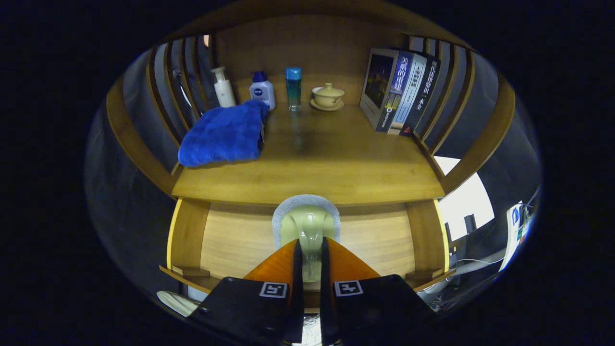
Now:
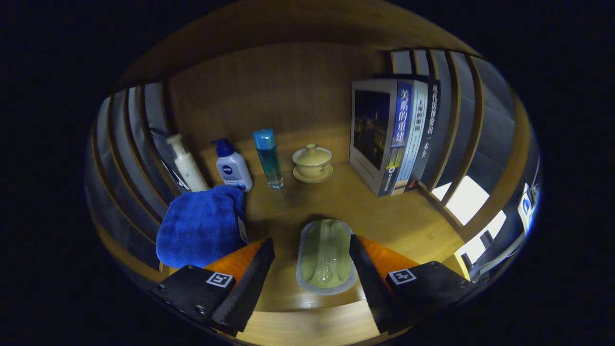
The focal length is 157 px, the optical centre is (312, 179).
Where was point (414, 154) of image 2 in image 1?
[410, 103]
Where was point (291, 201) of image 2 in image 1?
[304, 122]
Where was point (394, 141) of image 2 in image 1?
[393, 88]
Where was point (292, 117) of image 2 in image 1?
[319, 63]
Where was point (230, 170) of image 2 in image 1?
[261, 92]
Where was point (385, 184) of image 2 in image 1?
[382, 121]
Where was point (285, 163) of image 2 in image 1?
[305, 96]
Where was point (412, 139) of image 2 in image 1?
[408, 91]
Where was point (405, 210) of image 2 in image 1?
[395, 146]
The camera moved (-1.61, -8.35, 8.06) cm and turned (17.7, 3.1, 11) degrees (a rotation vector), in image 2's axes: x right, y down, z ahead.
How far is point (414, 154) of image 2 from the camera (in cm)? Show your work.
Same point in image 1: (410, 103)
Lens distortion: too large to triangulate
Depth: about 23.0 cm
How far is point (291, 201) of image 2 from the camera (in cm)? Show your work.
Same point in image 1: (304, 122)
Lens distortion: too large to triangulate
Depth: about 30.3 cm
